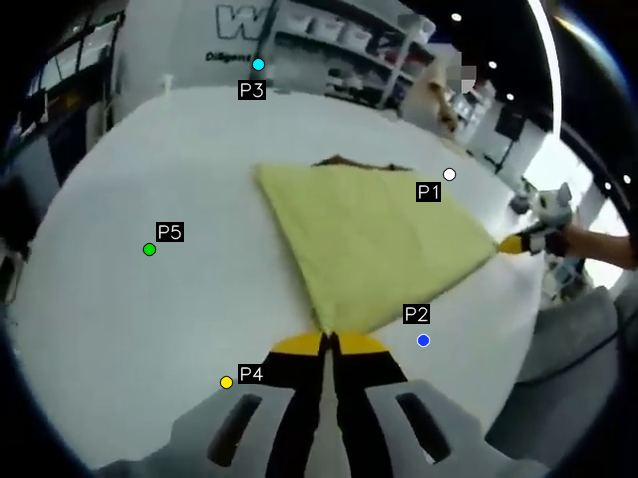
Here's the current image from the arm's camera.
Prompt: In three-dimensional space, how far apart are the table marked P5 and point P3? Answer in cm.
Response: 244.0 centimetres

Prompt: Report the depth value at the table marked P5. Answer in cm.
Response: 12.9 centimetres

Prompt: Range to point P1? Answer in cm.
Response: 55.8 centimetres

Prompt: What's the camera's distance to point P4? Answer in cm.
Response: 9.2 centimetres

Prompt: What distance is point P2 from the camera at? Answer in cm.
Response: 14.7 centimetres

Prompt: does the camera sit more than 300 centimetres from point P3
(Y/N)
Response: N

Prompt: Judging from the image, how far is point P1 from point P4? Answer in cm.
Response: 71.0 centimetres

